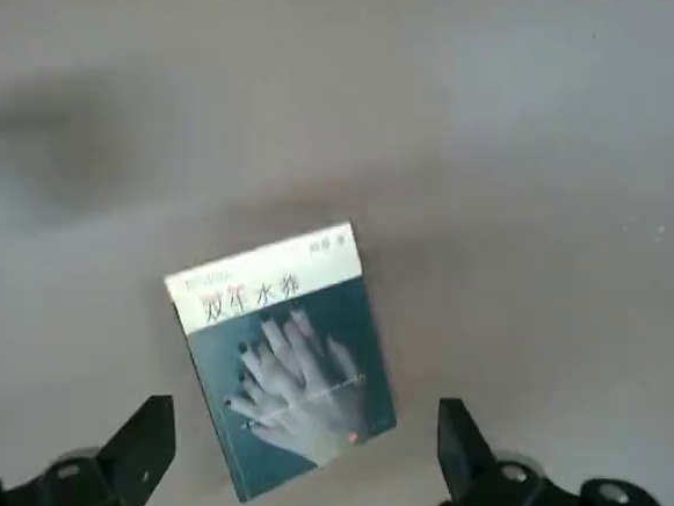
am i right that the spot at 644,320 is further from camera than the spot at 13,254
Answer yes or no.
Yes
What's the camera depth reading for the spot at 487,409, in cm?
Approx. 48.4 cm
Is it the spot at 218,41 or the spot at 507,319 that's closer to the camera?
The spot at 218,41
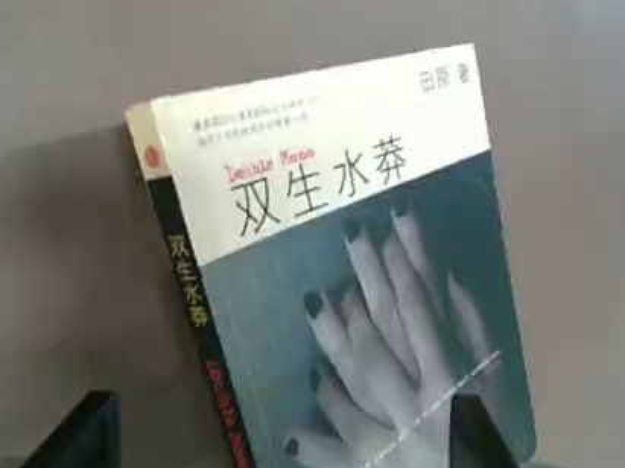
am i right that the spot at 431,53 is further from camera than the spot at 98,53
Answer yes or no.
Yes
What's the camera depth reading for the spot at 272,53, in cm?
Approx. 22.9 cm
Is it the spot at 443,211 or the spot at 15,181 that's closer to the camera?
The spot at 15,181
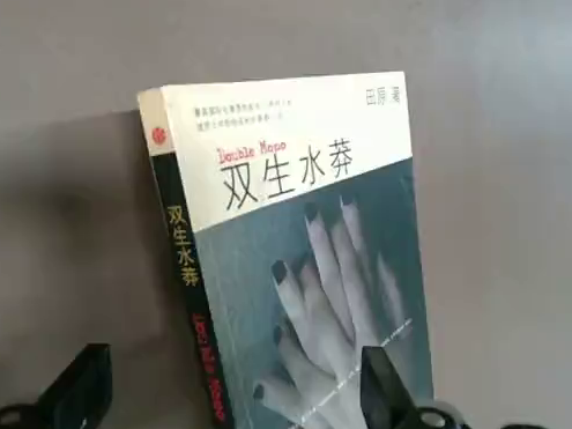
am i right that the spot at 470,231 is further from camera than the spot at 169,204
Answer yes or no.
Yes
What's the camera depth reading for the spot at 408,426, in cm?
Approx. 9.7 cm
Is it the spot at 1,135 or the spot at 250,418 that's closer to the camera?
The spot at 1,135
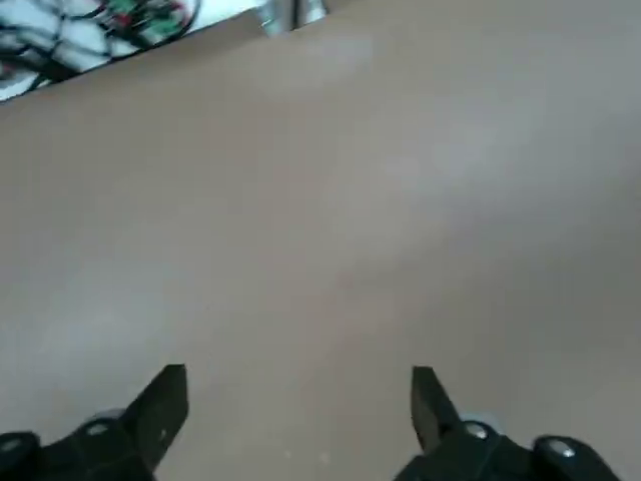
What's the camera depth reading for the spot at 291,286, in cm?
Approx. 45.3 cm
